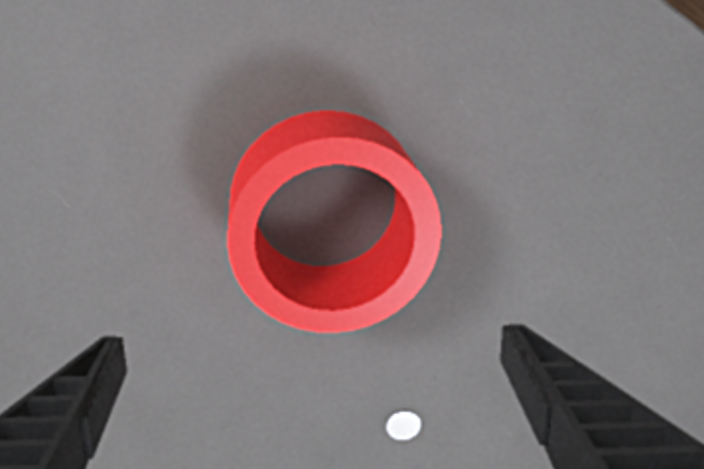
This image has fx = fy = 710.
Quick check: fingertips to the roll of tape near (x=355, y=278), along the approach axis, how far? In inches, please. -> 6.8 inches along the approach axis.
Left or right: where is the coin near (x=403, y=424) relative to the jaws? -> It's right for the coin near (x=403, y=424).
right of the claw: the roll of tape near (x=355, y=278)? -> Yes.
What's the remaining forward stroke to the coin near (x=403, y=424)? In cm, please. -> Approx. 19.6 centimetres.
